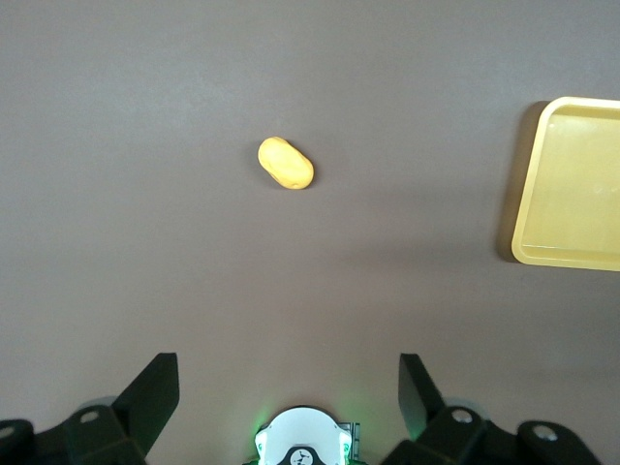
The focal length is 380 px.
I need to point straight at the potato. How much left/right, how much up/down, in millimetres? Answer in a sentence.
Answer: Slide 29 millimeters to the left and 134 millimeters up.
